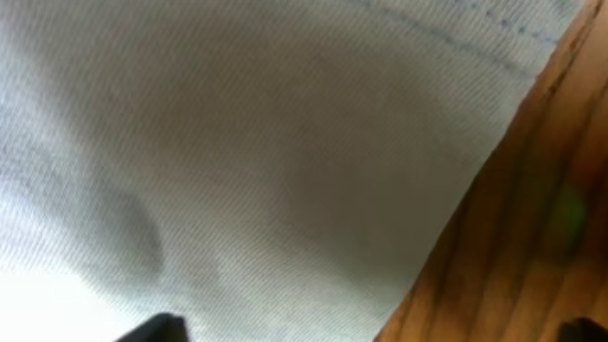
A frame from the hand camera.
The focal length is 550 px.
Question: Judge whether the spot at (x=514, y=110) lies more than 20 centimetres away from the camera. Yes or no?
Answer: No

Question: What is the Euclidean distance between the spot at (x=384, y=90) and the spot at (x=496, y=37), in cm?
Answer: 2.0 centimetres

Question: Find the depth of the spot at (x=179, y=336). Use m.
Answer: 0.097 metres

